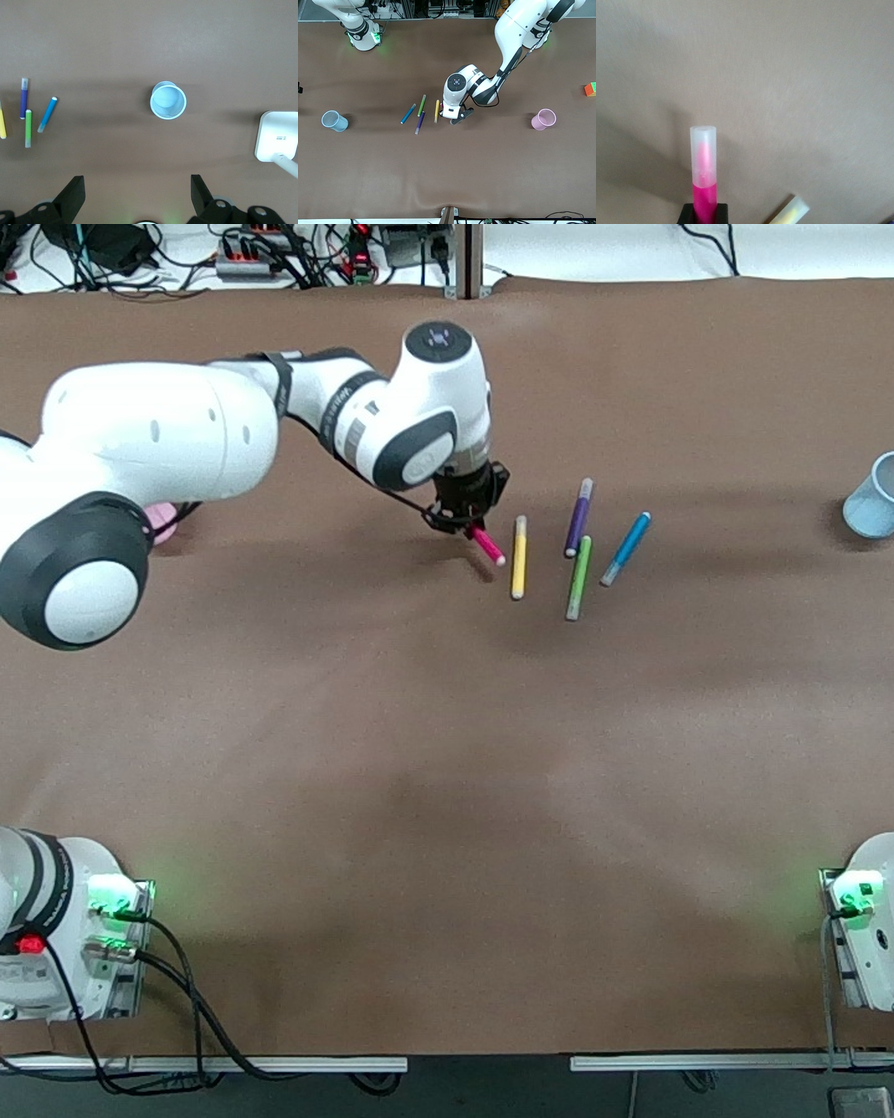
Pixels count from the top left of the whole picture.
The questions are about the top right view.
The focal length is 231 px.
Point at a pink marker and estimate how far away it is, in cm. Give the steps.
Pixel: (703, 191)
Edge pixels: (693, 203), (717, 203)
Apparent span = 717 − 693 = 24 px
Actual span ≈ 1.5 cm
Distance = focal length × actual span / apparent span = 231 × 1.5 / 24 = 14.4 cm
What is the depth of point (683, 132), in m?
0.177
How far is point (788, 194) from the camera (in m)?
0.195
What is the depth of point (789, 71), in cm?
17.0
